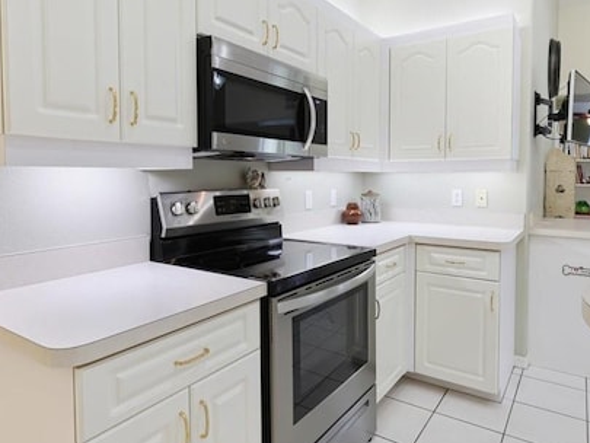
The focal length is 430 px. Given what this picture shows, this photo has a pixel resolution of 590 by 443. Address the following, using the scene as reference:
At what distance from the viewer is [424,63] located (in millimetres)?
2701

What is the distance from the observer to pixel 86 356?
1.00 metres

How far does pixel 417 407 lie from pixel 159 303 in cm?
176

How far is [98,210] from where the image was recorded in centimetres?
165

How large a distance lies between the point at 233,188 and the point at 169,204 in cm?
42

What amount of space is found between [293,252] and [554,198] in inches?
104

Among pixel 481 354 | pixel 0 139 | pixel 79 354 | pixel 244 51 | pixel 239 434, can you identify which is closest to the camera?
pixel 79 354

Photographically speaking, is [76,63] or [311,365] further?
[311,365]

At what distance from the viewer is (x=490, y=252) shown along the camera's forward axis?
227 cm

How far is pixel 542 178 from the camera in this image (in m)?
3.44

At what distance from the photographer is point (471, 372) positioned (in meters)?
2.39

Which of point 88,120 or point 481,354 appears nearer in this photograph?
point 88,120

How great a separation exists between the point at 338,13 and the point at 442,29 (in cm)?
76

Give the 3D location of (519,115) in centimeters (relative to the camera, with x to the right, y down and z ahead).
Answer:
(143, -67, 258)

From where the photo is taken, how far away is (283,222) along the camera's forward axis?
2.51 metres

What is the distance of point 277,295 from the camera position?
150cm

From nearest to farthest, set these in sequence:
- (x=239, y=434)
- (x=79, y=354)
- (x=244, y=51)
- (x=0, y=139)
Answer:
(x=79, y=354)
(x=0, y=139)
(x=239, y=434)
(x=244, y=51)

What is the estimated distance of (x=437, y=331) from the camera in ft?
8.13

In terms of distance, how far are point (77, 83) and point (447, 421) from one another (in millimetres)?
2263

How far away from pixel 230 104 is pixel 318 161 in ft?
2.48

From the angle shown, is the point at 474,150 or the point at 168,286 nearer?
the point at 168,286

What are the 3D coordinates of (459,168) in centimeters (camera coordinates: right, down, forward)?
(108, -35, 270)

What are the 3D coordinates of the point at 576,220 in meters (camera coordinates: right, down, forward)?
(2.15, -0.01, 3.12)
